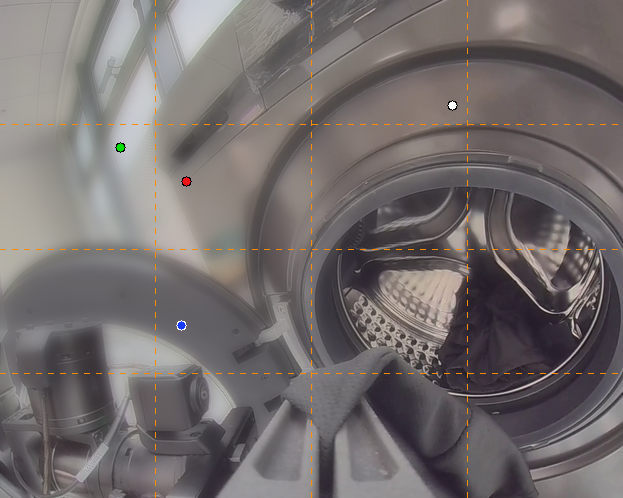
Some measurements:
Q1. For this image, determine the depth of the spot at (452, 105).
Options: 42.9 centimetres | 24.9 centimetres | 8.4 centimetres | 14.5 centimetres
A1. 14.5 centimetres

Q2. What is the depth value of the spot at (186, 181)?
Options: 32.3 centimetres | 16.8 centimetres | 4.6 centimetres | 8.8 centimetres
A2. 32.3 centimetres

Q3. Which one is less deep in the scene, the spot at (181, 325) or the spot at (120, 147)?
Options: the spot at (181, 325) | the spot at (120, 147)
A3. the spot at (181, 325)

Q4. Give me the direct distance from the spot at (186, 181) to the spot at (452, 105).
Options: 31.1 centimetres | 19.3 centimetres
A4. 31.1 centimetres

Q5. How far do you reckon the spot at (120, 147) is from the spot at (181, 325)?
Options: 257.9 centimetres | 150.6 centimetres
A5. 257.9 centimetres

